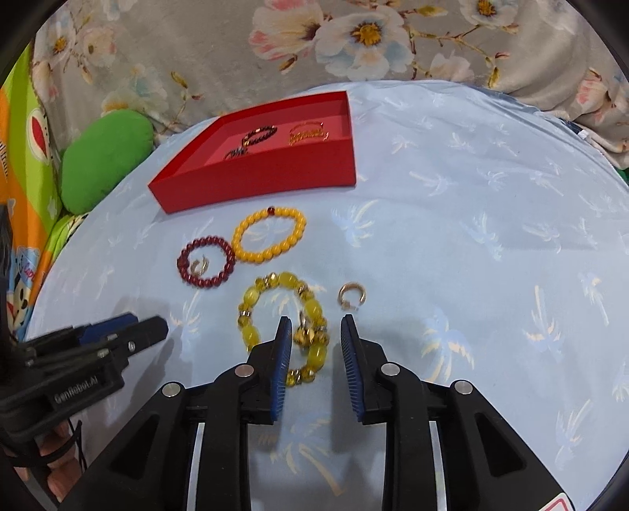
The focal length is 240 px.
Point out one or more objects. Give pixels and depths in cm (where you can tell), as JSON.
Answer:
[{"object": "dark red bead bracelet", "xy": [206, 261]}, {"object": "yellow glass bead bracelet", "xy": [283, 314]}, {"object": "orange bead bracelet", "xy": [269, 234]}, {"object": "red tray", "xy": [274, 176], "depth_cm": 22.0}, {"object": "green cushion", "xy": [106, 157]}]

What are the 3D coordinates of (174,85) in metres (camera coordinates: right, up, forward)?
(-0.377, 0.477, 0.433)

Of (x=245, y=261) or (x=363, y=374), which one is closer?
(x=363, y=374)

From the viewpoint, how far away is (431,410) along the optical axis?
6.4cm

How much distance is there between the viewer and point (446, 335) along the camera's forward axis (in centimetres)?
12.4

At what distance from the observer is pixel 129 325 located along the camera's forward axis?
11.6cm

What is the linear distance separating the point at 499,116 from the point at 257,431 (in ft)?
1.877

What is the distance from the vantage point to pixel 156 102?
1.543ft

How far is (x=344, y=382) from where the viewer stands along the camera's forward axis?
12.2cm

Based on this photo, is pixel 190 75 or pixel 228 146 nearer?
pixel 228 146

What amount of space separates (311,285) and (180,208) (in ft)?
0.666

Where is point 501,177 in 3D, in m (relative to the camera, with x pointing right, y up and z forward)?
(0.210, 0.098, 0.204)

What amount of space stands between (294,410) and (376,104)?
455 mm

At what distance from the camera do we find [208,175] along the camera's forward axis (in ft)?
0.721

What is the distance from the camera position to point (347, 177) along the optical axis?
0.215 metres

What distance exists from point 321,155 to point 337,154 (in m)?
0.014

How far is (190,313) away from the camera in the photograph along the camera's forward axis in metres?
0.172

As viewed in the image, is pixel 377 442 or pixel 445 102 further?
pixel 445 102
